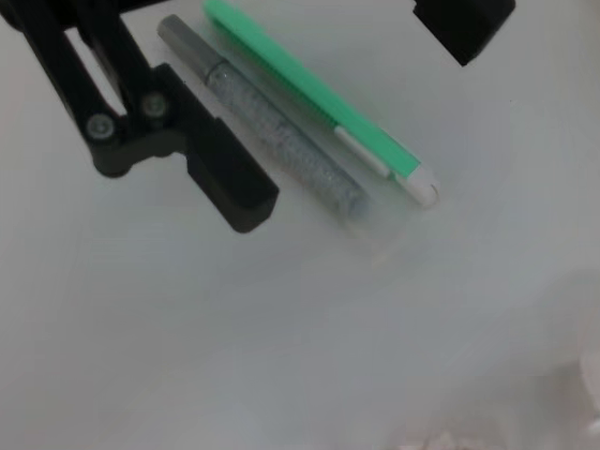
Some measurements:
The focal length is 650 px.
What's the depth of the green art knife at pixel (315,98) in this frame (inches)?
10.1 inches.
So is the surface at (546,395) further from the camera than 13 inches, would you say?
No.
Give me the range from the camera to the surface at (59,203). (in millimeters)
263 millimeters.
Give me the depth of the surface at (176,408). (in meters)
0.234 meters.
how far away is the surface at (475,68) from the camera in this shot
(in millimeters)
272 millimeters.
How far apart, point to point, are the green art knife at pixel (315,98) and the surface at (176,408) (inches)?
5.1 inches.
